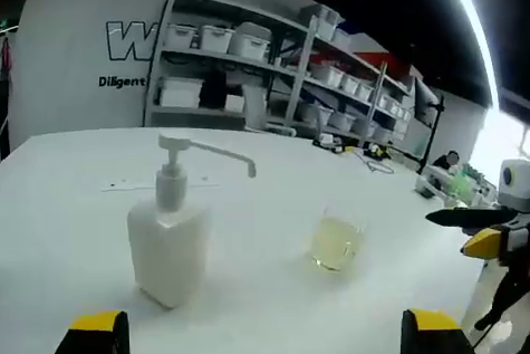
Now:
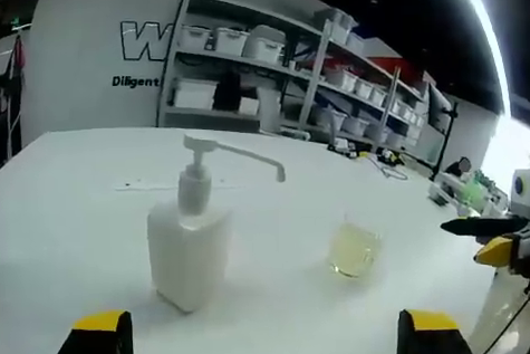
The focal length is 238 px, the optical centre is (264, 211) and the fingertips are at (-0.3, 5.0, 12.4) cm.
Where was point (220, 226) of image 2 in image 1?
[199, 222]
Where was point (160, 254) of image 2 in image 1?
[140, 251]
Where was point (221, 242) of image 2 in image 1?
[201, 239]
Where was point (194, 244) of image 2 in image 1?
[172, 240]
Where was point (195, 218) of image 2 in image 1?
[171, 215]
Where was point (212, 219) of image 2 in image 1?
[188, 216]
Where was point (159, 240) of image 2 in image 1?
[139, 238]
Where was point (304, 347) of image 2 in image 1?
[288, 342]
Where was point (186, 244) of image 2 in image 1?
[164, 240]
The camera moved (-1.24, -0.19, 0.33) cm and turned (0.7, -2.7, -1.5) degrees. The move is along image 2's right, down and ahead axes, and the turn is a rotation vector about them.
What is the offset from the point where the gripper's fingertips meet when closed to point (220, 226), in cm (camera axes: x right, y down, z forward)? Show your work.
In image 1: (199, 222)
Lens distortion: too large to triangulate
Depth by eye ≈ 22.8 cm
Right of the camera = (x - centre x) × depth / focal length = (220 - 264) × 22.8 / 238 = -4.2 cm
Down from the camera = (y - centre y) × depth / focal length = (226 - 211) × 22.8 / 238 = 1.4 cm
Offset = (right, down, depth) - fingertips = (-4.2, 1.4, 22.8) - (-0.3, 5.0, 12.4) = (-3.9, -3.6, 10.4) cm
Between the fingers? no
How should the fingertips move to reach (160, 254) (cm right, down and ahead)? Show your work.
In image 1: (140, 251)
Lens distortion: too large to triangulate
Depth by eye ≈ 22.1 cm
Right of the camera ≈ -10.6 cm
Down from the camera ≈ 4.3 cm
Offset = (right, down, depth) - fingertips = (-10.6, 4.3, 22.1) - (-0.3, 5.0, 12.4) = (-10.3, -0.7, 9.7) cm
Between the fingers? no
